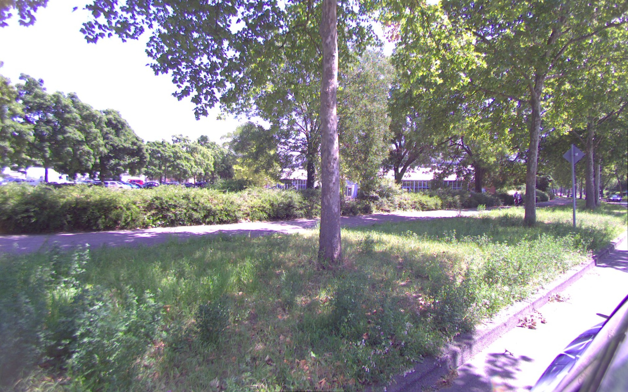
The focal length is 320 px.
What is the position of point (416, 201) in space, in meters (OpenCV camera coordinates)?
(7.24, 0.57, 22.11)

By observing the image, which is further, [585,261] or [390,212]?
[390,212]

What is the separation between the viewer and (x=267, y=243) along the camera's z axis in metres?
7.65

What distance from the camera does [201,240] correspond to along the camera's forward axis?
24.9ft

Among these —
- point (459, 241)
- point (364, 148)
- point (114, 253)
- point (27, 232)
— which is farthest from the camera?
point (364, 148)

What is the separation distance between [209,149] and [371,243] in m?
77.5

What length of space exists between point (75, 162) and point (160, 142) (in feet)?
81.4

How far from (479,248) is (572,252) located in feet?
6.68

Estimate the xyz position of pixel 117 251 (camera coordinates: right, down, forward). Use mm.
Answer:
(-3738, 1099, 6320)

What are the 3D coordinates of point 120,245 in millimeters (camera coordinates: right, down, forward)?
(-3893, 1053, 6681)

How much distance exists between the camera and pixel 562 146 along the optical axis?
33709 mm

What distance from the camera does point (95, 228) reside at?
31.8ft

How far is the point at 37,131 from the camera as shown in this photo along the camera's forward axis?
27.5 m

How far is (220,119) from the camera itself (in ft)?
32.8

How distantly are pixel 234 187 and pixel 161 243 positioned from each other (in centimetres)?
1083

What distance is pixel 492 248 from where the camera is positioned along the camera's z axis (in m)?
6.90

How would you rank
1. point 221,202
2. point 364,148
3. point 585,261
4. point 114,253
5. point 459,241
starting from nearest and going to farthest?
point 114,253
point 585,261
point 459,241
point 221,202
point 364,148

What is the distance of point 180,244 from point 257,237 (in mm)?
2009

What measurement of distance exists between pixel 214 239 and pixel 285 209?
6511 millimetres

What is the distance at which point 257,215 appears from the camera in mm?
13225

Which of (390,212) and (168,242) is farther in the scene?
(390,212)

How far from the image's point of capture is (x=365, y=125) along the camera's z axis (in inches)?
625

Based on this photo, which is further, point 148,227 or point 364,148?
point 364,148
